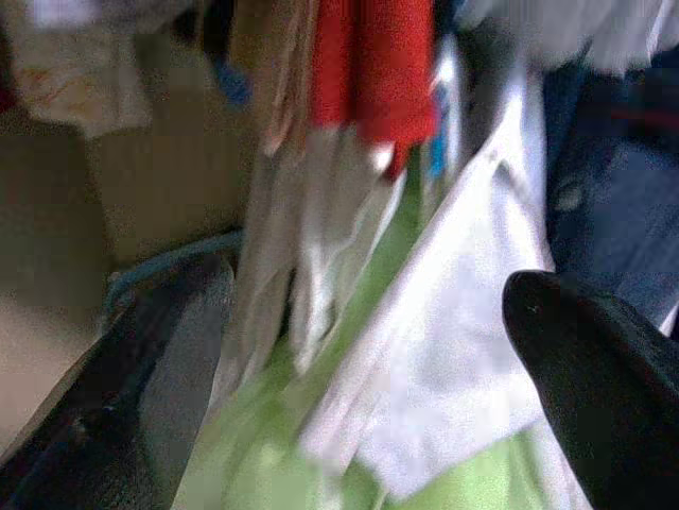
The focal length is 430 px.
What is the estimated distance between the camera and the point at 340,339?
247mm

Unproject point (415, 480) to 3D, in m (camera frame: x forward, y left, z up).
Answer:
(0.252, -0.042, -0.132)

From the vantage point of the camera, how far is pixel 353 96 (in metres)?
0.14

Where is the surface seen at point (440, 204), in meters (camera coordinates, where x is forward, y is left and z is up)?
(0.215, -0.049, 0.025)

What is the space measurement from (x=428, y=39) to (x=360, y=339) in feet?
0.44

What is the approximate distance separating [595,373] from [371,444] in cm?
19.8

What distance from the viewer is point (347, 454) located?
20.0 centimetres

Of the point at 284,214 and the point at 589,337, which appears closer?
the point at 589,337

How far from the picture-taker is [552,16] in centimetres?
19.7

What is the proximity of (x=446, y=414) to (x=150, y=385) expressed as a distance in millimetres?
220

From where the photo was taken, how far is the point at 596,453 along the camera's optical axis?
72mm

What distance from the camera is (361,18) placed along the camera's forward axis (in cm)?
12.8

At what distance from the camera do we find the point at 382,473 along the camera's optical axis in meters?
0.25

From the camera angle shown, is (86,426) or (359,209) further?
(359,209)

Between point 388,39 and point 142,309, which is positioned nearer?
point 142,309

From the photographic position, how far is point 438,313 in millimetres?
223

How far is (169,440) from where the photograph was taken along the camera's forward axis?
7.0cm

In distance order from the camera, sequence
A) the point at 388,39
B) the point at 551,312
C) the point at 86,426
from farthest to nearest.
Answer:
the point at 388,39 → the point at 551,312 → the point at 86,426

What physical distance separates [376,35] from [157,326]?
104 mm

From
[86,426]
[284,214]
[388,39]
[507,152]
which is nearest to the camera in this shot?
[86,426]

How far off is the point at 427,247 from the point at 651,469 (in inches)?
5.84

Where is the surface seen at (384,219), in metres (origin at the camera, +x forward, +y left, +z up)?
(0.217, -0.021, 0.017)
